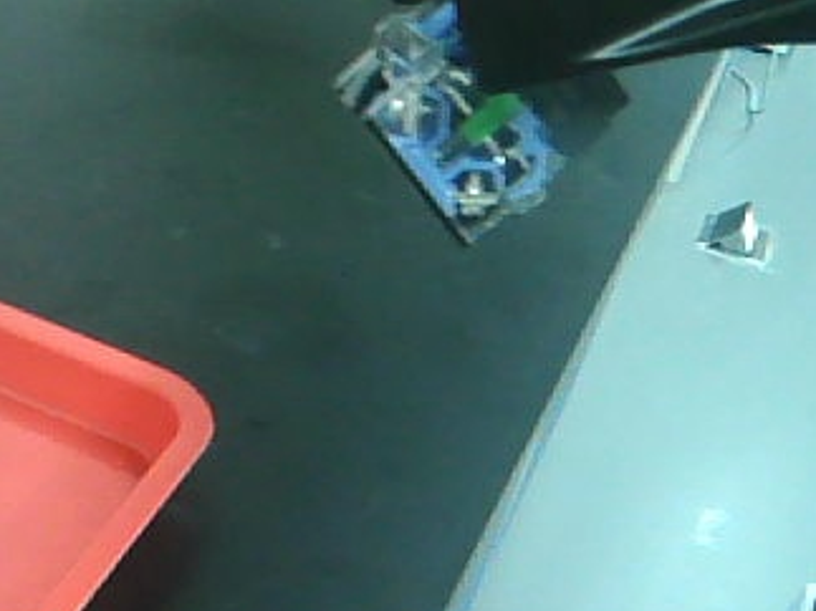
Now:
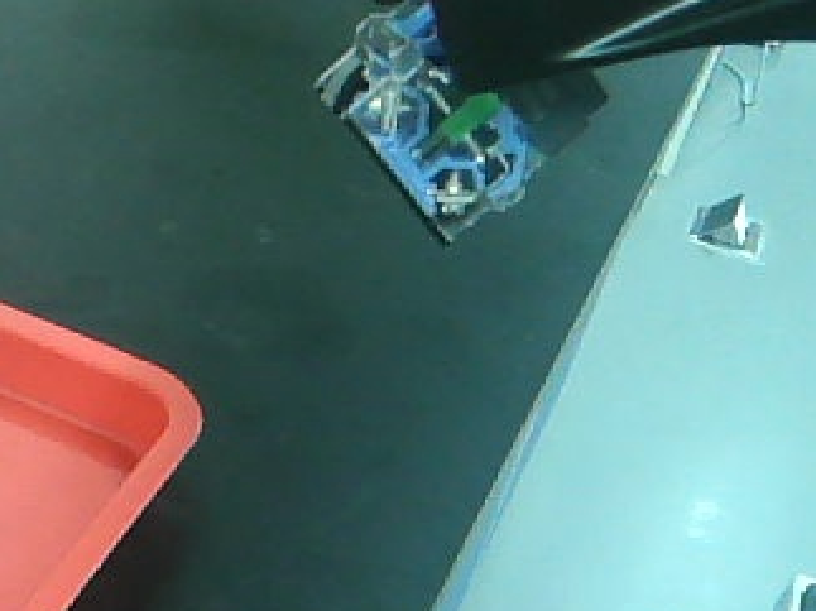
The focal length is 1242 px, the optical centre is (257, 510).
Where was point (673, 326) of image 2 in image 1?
[681, 334]
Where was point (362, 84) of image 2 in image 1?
[383, 85]
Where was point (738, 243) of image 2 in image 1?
[746, 251]
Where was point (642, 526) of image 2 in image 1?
[650, 533]
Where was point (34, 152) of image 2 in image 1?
[46, 157]
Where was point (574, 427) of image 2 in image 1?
[582, 434]
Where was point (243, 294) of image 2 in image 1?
[254, 299]
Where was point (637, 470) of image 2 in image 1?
[645, 477]
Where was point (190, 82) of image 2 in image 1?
[201, 87]
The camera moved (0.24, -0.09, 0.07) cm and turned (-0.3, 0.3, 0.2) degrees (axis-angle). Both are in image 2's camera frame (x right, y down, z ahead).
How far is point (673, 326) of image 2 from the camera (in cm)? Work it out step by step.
Same point in image 1: (681, 334)
Lens distortion: small
Without the rotation = (681, 334) rotated by (0.3, -0.3, -0.2) degrees = (673, 326)
Shift in x = 673 - 673 = 0 px, too small to triangulate
Depth by eye ≈ 199.1 cm
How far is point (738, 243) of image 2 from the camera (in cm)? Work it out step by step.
Same point in image 1: (746, 251)
Lens distortion: small
Without the rotation = (746, 251) rotated by (0.3, -0.3, -0.2) degrees = (738, 243)
Shift in x = 738 - 738 = 0 px, too small to triangulate
Depth by eye ≈ 218.5 cm
